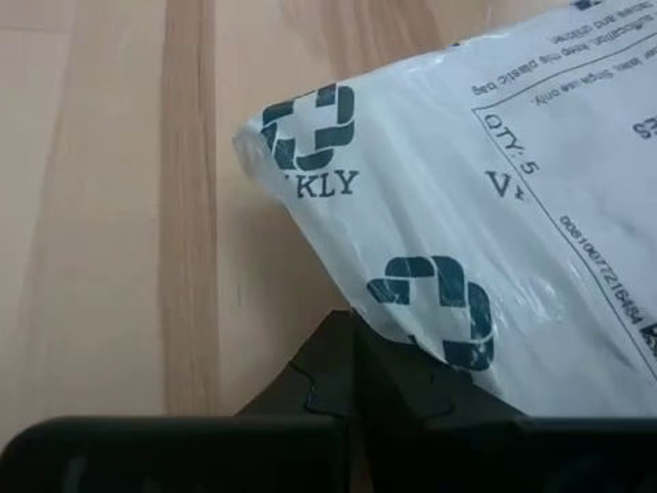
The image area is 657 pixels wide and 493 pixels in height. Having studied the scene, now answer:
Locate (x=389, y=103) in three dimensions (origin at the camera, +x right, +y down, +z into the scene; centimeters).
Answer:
(1.2, -2.9, 9.2)

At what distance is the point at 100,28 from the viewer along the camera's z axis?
132 mm

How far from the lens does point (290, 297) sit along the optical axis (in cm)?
10.8

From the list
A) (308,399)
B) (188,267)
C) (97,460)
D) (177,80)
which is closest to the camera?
(97,460)

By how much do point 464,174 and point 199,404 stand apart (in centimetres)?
7.2

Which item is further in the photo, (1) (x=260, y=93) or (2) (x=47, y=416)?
(1) (x=260, y=93)

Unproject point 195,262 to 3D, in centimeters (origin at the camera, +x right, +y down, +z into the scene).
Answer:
(-3.2, 0.4, 10.7)

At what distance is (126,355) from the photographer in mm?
94

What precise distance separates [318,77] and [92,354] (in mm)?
104

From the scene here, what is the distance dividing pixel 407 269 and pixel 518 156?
33 mm

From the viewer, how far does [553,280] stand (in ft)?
0.26

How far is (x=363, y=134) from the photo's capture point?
0.09 m

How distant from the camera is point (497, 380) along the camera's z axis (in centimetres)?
7.4

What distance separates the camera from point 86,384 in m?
0.09

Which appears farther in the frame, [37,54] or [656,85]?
[37,54]

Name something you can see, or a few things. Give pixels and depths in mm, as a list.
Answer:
- bag (526,233): 83 mm

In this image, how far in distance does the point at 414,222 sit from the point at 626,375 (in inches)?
1.70

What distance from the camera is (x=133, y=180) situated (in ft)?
0.37
